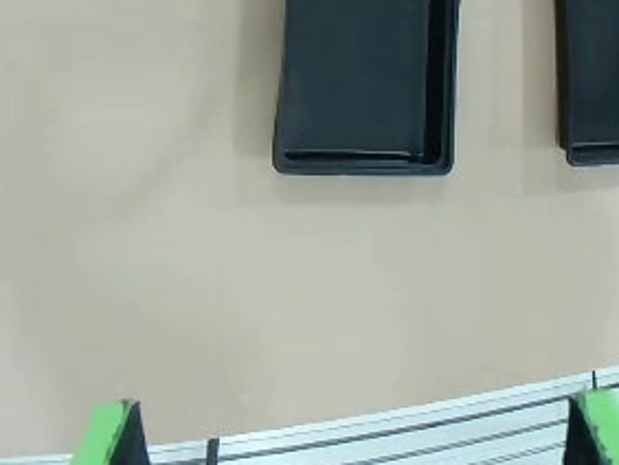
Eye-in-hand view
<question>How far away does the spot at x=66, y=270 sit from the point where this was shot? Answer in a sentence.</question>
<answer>The camera sees the spot at x=66, y=270 at a depth of 54 centimeters.</answer>
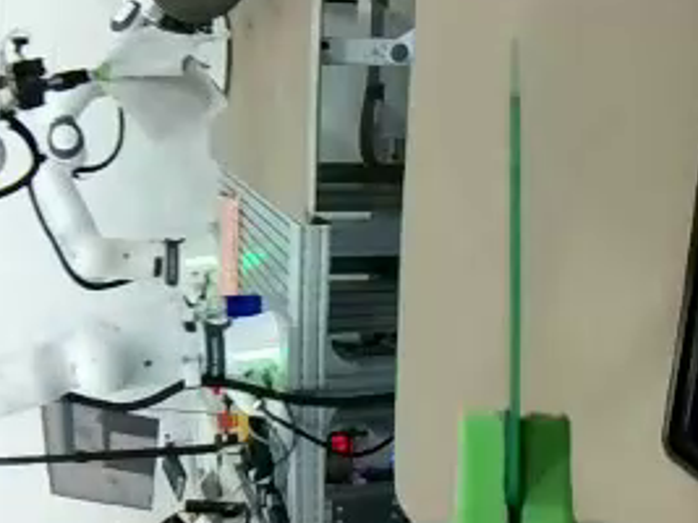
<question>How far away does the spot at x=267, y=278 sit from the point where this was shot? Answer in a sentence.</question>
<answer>The camera sees the spot at x=267, y=278 at a depth of 188 centimeters.</answer>
